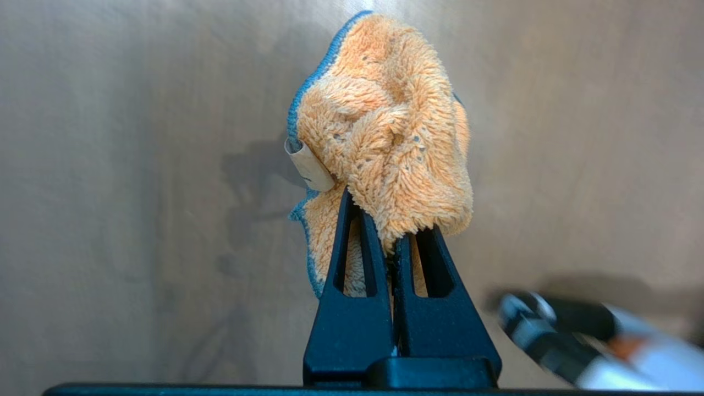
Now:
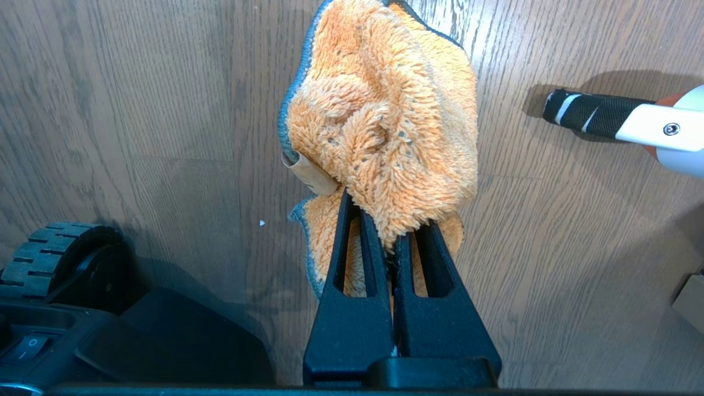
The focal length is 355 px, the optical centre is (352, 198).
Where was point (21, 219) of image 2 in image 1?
out of view
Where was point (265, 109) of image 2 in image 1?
[205, 314]
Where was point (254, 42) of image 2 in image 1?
[192, 250]
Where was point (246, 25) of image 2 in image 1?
[184, 234]
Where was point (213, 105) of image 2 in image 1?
[141, 311]
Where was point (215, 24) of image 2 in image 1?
[147, 233]
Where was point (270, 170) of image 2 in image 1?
[208, 374]
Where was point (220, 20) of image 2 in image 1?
[152, 230]
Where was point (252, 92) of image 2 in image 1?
[189, 298]
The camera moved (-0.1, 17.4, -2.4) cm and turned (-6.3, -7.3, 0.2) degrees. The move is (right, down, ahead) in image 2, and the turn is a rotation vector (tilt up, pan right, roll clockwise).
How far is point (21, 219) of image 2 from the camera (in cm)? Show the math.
Match in image 1: out of view, so can't triangulate
Depth ≈ 46.0 cm
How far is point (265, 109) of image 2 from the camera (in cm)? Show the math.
Match in image 1: (205, 314)
Lens distortion: small
With the camera's turn undone = (205, 314) rotated by (6.3, 7.3, -0.2) degrees = (259, 269)
Disparity in y = 269 - 109 = 160 px
Pixels from centre = 269 - 198 = 71 px
Depth = (focal length * move down - pixels from centre * move ahead) / disparity = (355 * 17.4 - 71 * (-2.4)) / 160 = (6177 - (-170.4)) / 160 = 6347.4 / 160 = 39.7 cm
